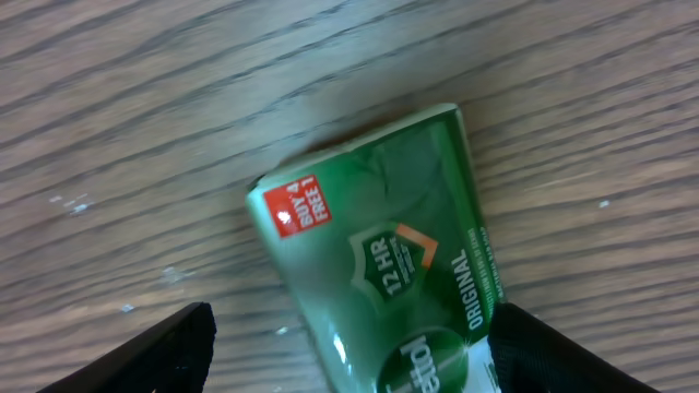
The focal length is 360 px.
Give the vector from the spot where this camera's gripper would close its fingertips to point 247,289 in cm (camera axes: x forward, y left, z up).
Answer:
(2.7, 3.4, 0.2)

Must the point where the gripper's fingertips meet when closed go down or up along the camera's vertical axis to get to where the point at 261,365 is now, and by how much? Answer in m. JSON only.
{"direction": "down", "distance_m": 0.028}

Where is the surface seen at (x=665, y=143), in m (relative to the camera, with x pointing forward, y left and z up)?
(0.104, -0.094, 0.015)

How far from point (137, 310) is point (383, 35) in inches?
4.90

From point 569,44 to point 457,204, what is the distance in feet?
0.19

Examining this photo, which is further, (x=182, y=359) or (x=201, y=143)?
(x=201, y=143)

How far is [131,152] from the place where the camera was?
0.11m

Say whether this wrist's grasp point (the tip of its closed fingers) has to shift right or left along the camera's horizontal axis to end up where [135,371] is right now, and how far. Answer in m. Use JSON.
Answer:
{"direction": "left", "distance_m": 0.038}

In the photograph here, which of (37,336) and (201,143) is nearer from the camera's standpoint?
(201,143)

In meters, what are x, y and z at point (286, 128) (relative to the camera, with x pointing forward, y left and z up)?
(0.107, 0.018, 0.020)

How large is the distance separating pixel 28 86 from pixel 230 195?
6.9 centimetres

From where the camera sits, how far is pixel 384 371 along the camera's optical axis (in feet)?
0.30

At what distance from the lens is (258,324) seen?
125mm

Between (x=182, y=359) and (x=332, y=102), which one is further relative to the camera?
(x=332, y=102)

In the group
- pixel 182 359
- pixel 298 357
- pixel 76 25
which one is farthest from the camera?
pixel 298 357

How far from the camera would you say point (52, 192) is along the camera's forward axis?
0.12 m

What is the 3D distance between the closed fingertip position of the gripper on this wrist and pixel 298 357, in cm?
4.4

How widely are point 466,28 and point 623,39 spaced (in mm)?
43

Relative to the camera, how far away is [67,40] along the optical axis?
0.10 meters

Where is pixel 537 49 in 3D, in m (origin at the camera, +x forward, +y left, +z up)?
(0.099, -0.054, 0.041)

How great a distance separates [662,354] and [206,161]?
167 mm

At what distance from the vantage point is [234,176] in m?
0.11

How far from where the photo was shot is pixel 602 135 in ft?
0.34

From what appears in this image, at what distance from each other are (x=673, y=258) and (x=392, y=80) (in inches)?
4.18

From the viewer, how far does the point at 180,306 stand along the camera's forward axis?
125 mm

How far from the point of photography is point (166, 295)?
0.406ft

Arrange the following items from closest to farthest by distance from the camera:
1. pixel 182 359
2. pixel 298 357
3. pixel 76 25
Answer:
1. pixel 182 359
2. pixel 76 25
3. pixel 298 357
